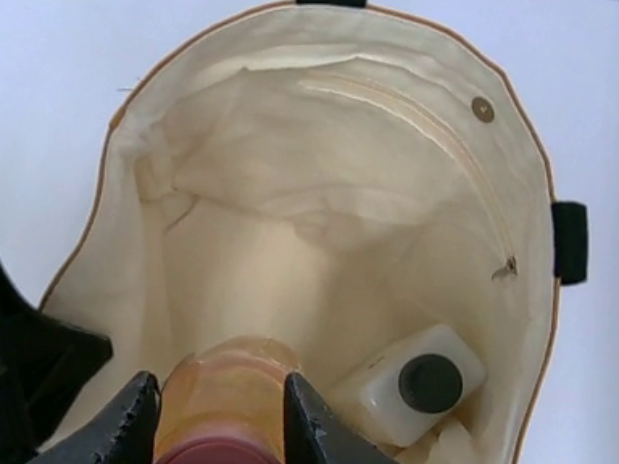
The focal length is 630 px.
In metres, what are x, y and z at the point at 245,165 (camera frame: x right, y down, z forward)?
(-0.047, -0.048, 0.463)

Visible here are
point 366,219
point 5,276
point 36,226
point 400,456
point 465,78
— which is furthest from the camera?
point 36,226

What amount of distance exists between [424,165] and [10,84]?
414mm

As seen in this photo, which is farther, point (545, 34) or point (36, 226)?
point (545, 34)

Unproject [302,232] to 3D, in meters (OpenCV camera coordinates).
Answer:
(-0.008, 0.002, 0.561)

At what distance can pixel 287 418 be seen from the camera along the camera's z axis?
0.129 m

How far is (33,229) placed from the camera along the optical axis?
54.8 cm

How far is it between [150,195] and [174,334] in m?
0.136

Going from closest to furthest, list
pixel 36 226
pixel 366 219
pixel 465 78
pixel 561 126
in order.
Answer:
pixel 465 78 → pixel 366 219 → pixel 36 226 → pixel 561 126

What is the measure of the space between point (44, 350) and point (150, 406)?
6.90 inches

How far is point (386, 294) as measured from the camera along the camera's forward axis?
0.554m

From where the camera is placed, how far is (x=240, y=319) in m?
0.546

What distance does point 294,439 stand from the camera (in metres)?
0.119

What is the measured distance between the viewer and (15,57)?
1.941 feet

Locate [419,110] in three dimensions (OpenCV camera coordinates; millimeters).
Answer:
(58, -64, 354)

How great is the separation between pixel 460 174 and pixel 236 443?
0.281m

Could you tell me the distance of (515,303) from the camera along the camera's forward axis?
342 millimetres

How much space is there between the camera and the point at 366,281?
0.557m

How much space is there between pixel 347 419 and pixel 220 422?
32.3 centimetres

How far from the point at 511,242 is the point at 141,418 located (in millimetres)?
266

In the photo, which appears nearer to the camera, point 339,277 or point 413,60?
point 413,60

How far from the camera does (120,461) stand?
9.2cm

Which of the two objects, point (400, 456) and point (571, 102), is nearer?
point (400, 456)
